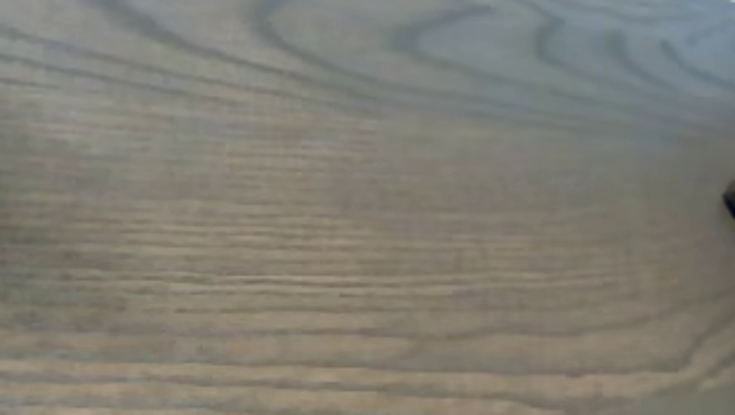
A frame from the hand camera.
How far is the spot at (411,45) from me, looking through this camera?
51.9 centimetres.

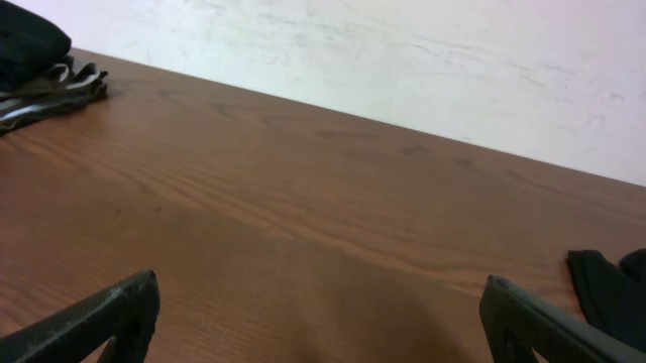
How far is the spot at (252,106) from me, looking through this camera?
59.1 centimetres.

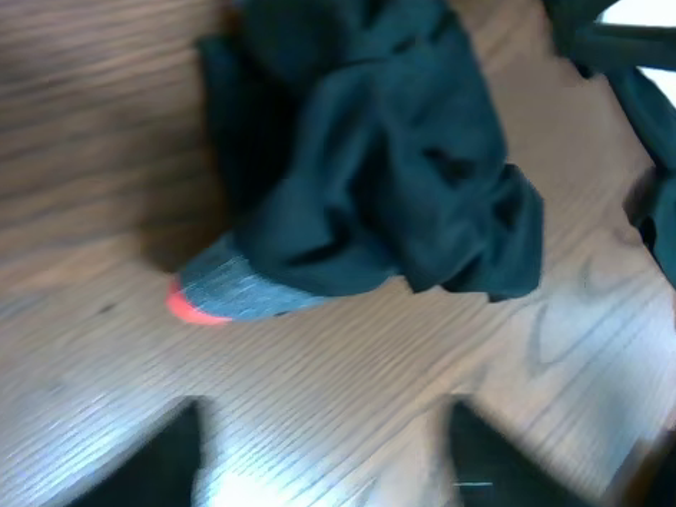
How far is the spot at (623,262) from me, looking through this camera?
43.8 centimetres.

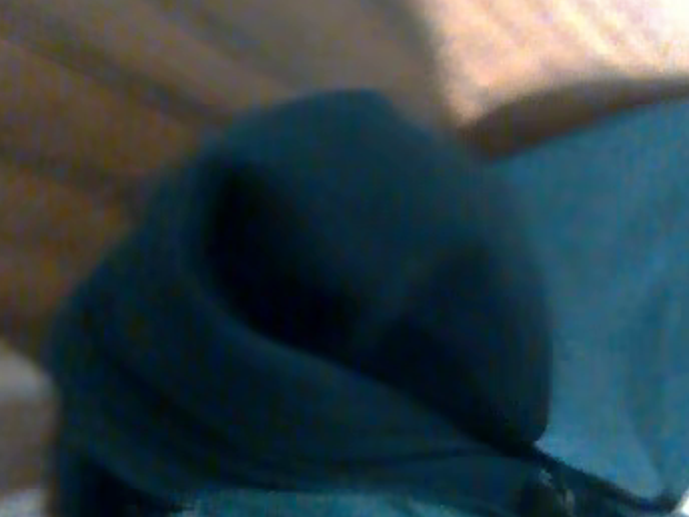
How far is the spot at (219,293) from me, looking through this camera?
9.6 centimetres.

